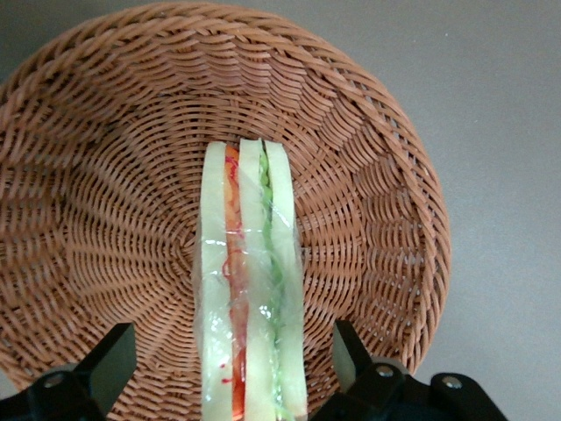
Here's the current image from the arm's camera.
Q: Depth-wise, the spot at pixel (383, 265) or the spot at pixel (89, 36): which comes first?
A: The spot at pixel (89, 36).
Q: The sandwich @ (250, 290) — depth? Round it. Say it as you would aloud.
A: Sixteen centimetres.
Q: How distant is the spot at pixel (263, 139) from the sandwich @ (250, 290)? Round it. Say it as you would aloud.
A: Eleven centimetres.
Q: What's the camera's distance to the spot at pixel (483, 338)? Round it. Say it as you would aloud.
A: Twenty-six centimetres.
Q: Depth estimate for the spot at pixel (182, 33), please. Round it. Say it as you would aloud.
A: Eighteen centimetres.
